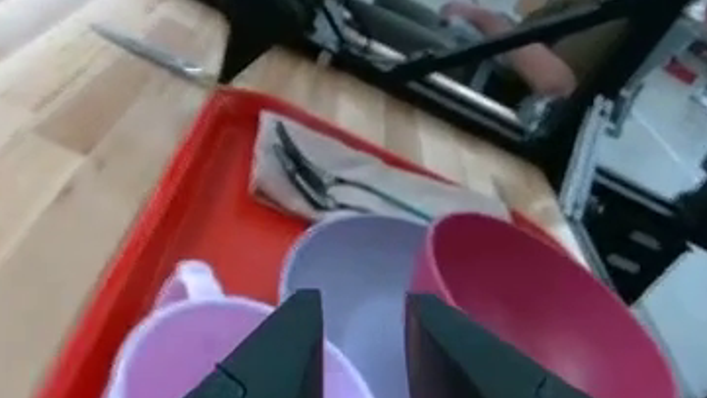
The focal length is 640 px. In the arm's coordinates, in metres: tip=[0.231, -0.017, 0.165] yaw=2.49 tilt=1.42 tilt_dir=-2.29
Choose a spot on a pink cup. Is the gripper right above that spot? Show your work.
Pink cup: at (200, 322)
Where the gripper would land: below the picture
Error right in the picture ≈ -0.018 m
Error up in the picture ≈ 0.079 m
Picture right, in the arm's axes = (cos(yaw), sin(yaw)) = (cos(2.49), sin(2.49)) = (-0.795, 0.606)
Picture up, in the arm's axes = (-sin(yaw), cos(yaw)) = (-0.606, -0.795)
Move = error right × picture right + error up × picture up = -0.018 × (-0.795, 0.606) + 0.079 × (-0.606, -0.795) = (-0.034, -0.074) m
New position = tip + move = (0.231, -0.017) + (-0.034, -0.074) = (0.197, -0.091) m
Distance to move = √((-0.034)² + (-0.074)²) = 0.081 m
Lined up (within 0.02 m)? 0.081 ≥ 0.02, so no
